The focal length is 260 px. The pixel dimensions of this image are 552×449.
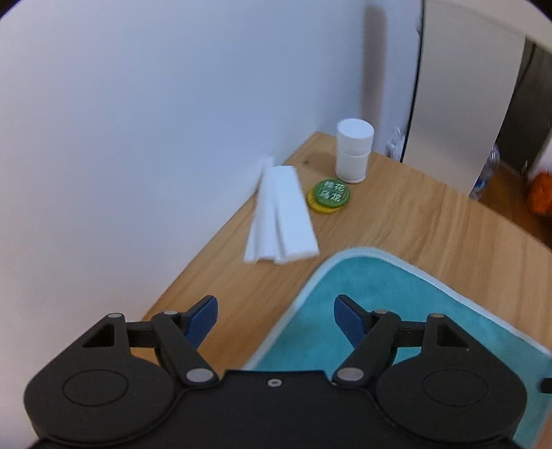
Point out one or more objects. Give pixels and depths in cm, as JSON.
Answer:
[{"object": "teal towel", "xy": [396, 290], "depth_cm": 21.8}, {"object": "white container", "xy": [354, 150], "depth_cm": 24.1}, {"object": "green lid", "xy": [330, 196], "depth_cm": 27.3}]

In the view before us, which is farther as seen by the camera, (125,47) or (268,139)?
(268,139)

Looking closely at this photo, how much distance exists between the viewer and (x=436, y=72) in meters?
0.286

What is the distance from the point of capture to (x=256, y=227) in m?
0.269

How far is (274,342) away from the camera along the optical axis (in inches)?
8.26

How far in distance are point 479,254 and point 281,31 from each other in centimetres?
31.0

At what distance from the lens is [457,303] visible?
198mm

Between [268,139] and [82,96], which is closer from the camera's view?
[82,96]

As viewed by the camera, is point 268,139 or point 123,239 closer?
point 123,239

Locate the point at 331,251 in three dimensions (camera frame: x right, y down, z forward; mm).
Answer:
(57, 12, 250)

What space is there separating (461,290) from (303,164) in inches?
9.32

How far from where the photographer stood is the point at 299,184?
0.969 feet

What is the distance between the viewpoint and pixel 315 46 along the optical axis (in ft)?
0.796

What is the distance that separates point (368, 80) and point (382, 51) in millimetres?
94

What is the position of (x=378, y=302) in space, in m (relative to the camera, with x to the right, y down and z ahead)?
(0.095, 0.056, 0.215)

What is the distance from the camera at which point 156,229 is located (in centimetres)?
19.7

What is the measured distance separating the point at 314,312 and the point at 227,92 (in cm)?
20.3

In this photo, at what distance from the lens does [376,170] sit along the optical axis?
0.300 meters
